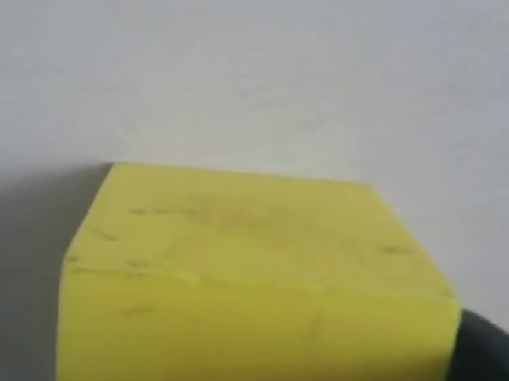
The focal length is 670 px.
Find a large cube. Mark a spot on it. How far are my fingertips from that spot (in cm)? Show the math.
Where the fingertips would meet: at (213, 365), depth ≈ 12.0 cm
Large cube: at (256, 329), depth ≈ 10.2 cm
Ahead = object depth − fingertip depth = 10.2 − 12.0 = -1.8 cm
Right of the fingertips ≈ 0.6 cm
Down from the fingertips ≈ -1.1 cm
Straight-line distance = √(ahead² + right² + down²) = √((-1.8)² + 0.6² + (-1.1)²) = 2.2 cm
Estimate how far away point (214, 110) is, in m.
0.156
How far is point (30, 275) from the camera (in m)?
0.167
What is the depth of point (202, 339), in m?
0.102
